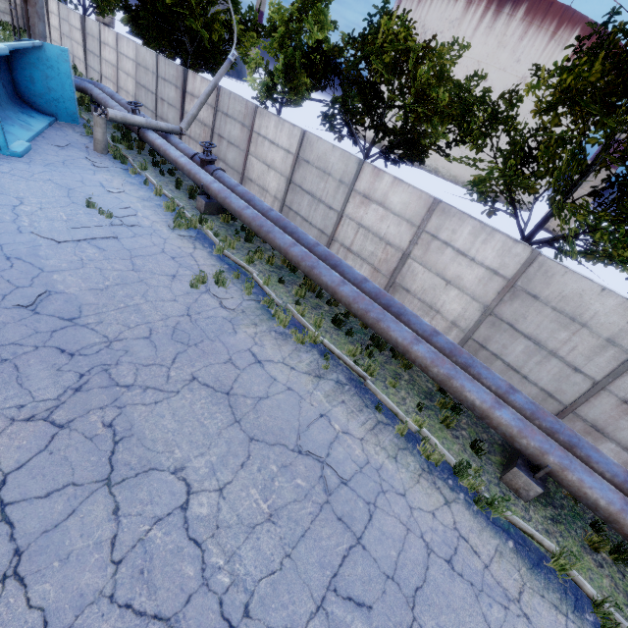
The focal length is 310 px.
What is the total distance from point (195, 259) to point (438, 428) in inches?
305

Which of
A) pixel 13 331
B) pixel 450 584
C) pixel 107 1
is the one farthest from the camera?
pixel 107 1

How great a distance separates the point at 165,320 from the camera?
6781 mm

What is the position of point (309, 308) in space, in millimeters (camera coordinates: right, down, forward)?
(-128, -157, 9133)

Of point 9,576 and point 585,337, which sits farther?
point 585,337

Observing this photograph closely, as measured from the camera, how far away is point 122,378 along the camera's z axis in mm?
5363

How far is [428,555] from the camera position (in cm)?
479

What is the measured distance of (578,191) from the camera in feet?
166

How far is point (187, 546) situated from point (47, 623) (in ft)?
4.38

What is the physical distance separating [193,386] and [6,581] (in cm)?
305

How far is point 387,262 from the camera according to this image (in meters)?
10.5

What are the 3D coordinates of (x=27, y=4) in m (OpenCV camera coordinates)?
(-12.75, -13.80, 14.00)

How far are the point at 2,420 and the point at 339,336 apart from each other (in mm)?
6572

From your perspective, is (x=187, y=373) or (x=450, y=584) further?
(x=187, y=373)

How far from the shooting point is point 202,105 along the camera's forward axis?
46.3ft

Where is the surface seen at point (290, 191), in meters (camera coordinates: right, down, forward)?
(-0.93, -4.91, 12.61)

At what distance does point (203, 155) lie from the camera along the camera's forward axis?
12.6 m

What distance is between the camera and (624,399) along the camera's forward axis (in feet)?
23.5

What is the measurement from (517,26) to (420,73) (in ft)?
224

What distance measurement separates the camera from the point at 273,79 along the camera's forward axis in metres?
18.3

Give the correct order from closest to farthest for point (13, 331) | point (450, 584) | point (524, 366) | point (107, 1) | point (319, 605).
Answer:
1. point (319, 605)
2. point (450, 584)
3. point (13, 331)
4. point (524, 366)
5. point (107, 1)

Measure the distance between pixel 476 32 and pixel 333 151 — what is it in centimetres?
7219

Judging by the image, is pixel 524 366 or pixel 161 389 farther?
pixel 524 366
